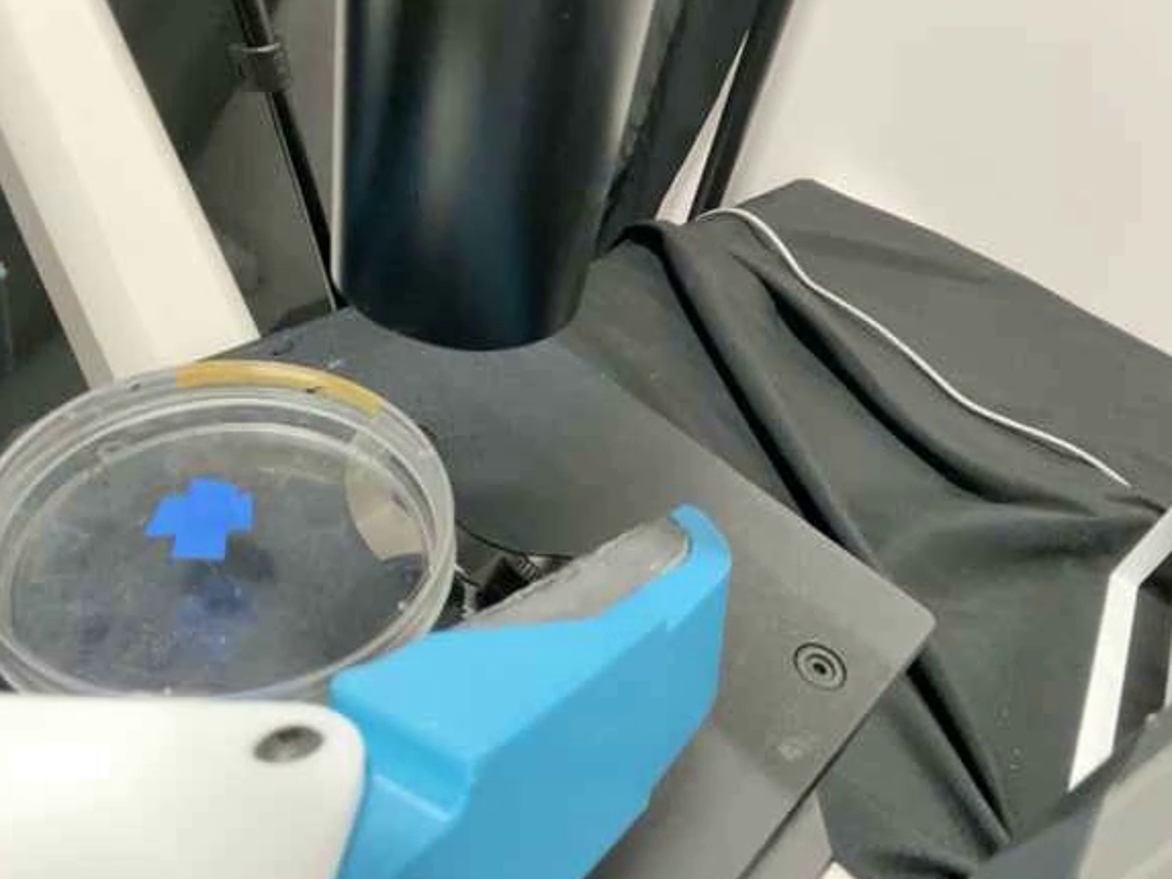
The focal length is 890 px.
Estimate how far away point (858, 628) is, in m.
0.23
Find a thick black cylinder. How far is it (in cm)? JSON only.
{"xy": [493, 39], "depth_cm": 12.1}
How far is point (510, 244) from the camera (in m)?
0.14
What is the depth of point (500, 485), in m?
0.24
